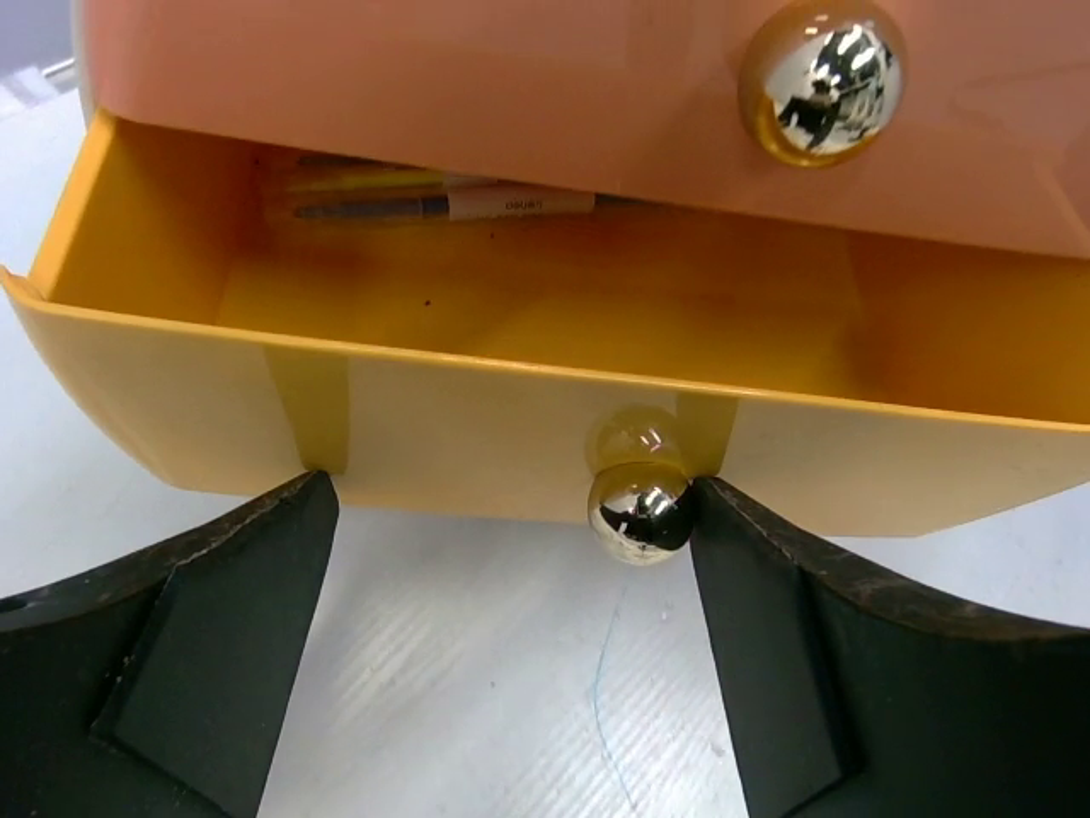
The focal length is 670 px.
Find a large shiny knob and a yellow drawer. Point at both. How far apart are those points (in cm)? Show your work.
Large shiny knob: pixel (641, 506), depth ~ 13.2 cm
Yellow drawer: pixel (876, 384), depth ~ 21.2 cm
Offset across the image ~ 9.2 cm
Depth offset = 21.2 - 13.2 = 8.0 cm
Straight-line distance = sqrt(offset across the image**2 + depth offset**2) = sqrt(9.2**2 + 8.0**2) = 12.2 cm
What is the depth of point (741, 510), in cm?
11.7
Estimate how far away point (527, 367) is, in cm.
10.8
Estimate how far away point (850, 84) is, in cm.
9.1
